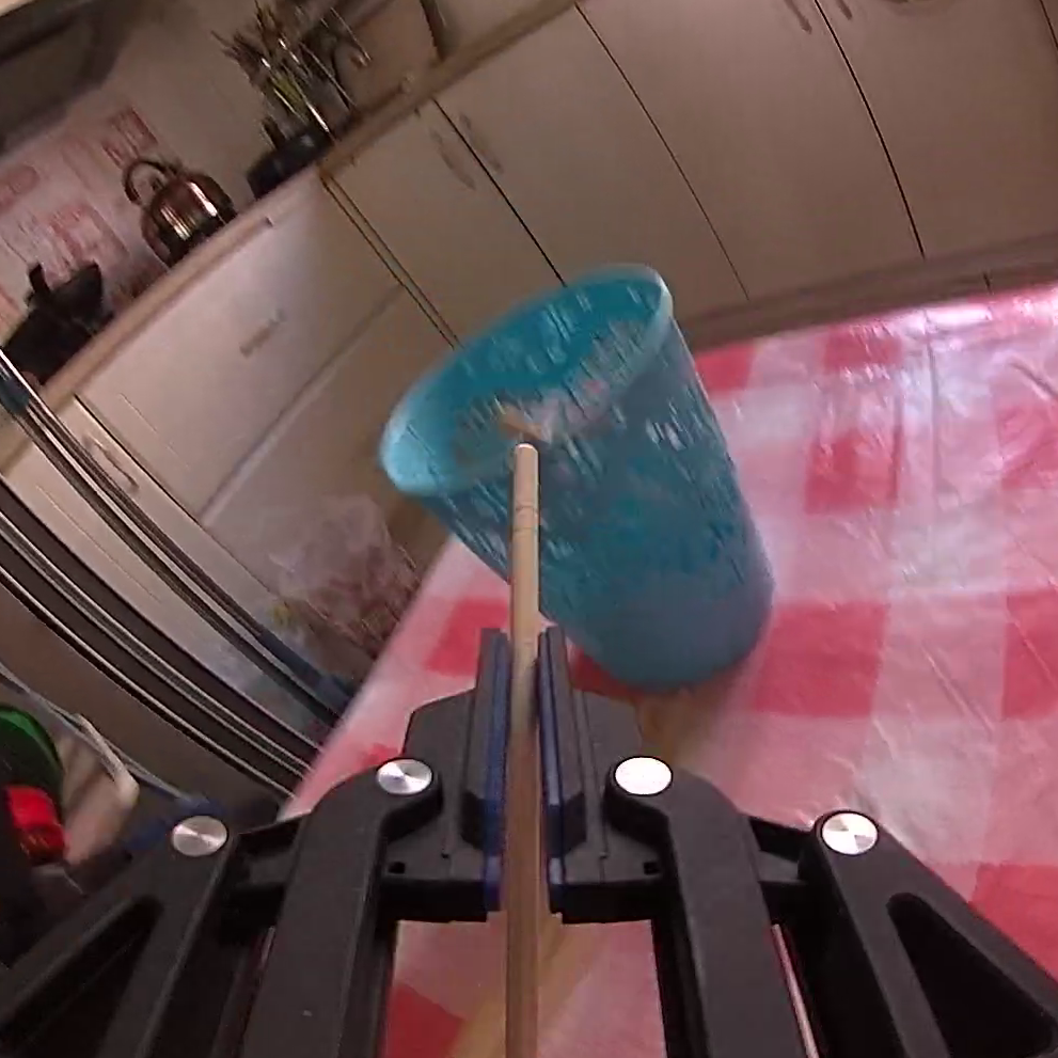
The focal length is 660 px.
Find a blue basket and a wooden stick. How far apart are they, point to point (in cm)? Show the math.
Blue basket: at (658, 581), depth ≈ 24.3 cm
Wooden stick: at (526, 888), depth ≈ 10.2 cm
Offset across the image ≈ 6.2 cm
Depth offset = 24.3 - 10.2 = 14.1 cm
Straight-line distance = √(offset across the image² + depth offset²) = √(6.2² + 14.1²) = 15.4 cm
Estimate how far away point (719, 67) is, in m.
0.897
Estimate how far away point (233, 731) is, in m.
0.623
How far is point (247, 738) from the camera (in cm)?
63.1
